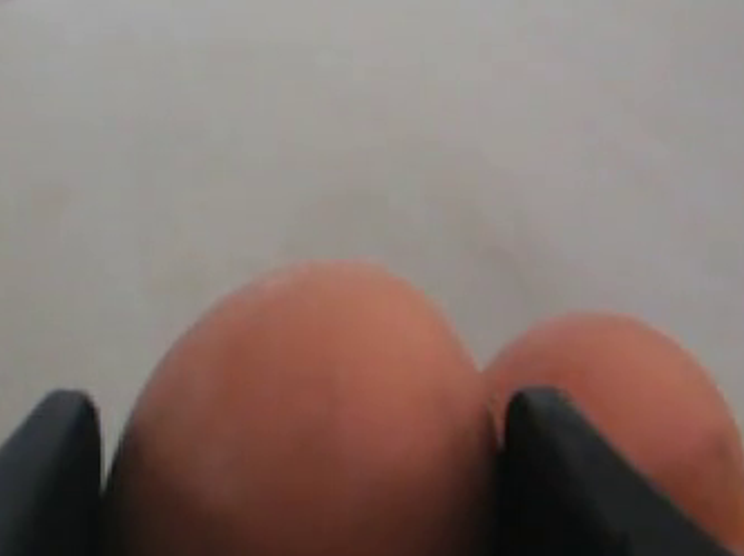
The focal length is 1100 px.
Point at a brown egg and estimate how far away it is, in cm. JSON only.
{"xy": [300, 496], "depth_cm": 10.2}
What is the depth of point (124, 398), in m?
0.282
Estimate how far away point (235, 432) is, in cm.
10.5
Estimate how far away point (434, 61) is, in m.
0.415
